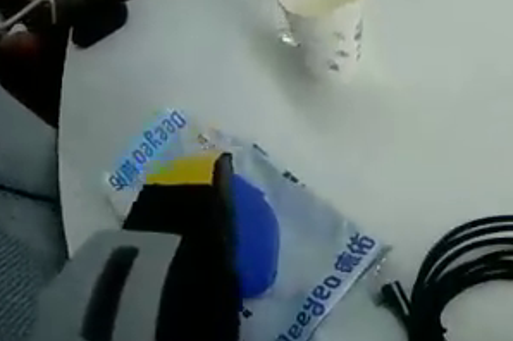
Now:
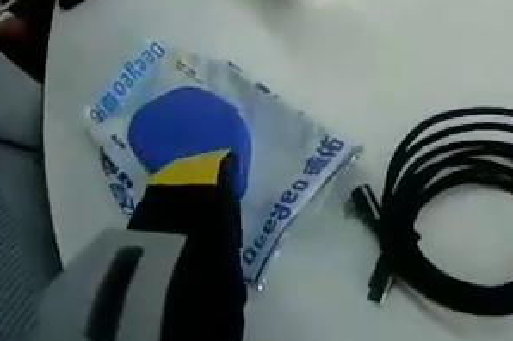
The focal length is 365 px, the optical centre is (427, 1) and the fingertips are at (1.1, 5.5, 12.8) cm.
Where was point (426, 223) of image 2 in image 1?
[451, 315]
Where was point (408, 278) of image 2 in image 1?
out of view
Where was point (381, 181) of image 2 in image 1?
[409, 276]
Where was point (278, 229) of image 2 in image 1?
[312, 324]
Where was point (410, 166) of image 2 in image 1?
[438, 265]
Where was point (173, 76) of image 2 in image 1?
[195, 150]
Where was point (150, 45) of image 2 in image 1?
[170, 114]
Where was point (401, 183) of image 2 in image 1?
[430, 282]
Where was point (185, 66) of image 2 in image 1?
[207, 141]
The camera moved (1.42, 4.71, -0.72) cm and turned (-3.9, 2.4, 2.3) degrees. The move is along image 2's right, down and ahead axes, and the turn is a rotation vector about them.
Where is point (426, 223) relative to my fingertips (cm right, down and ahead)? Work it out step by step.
Same point in image 1: (451, 315)
Lens distortion: too large to triangulate
Estimated depth ≈ 16.5 cm
Right of the camera ≈ -0.1 cm
Down from the camera ≈ 11.6 cm
Offset = (right, down, depth) - fingertips = (-0.1, 11.6, 16.5) - (1.1, 5.5, 12.8) = (-1.2, 6.1, 3.7) cm
If I closed now, would that point be between the fingertips? no
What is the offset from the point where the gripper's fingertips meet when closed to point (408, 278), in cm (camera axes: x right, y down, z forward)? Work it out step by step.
Same point in image 1: out of view, so can't triangulate
Estimated depth ≈ 13.3 cm
Right of the camera ≈ -0.9 cm
Down from the camera ≈ 12.8 cm
Offset = (right, down, depth) - fingertips = (-0.9, 12.8, 13.3) - (1.1, 5.5, 12.8) = (-2.0, 7.3, 0.5) cm
If I closed now, would that point be between the fingertips? no
